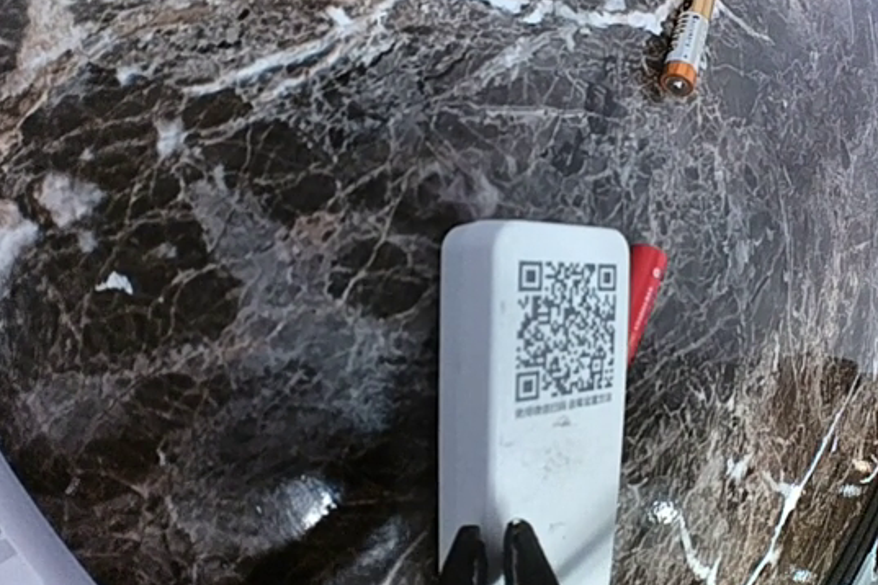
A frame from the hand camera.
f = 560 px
Sideways adjustment for the red battery located at (648, 259)? (Unit: m)
Answer:
right by 0.039 meters
how far should the hand go to the side and up or down to be in front of the white remote located at (532, 291)
(Unit: m)
Answer:
right by 0.006 meters, then up by 0.040 meters
By how much should the gripper move forward to bring its tips level with the white remote located at (532, 291)? (Unit: m)
Answer:
0.024 meters
How far does the hand have to reach forward to get level with the red battery located at (648, 259)? (Unit: m)
Answer:
0.063 meters
Would the jaws have to travel up or down in the wrist-cam image to be aimed directly at the red battery located at (648, 259)?
Answer:
up
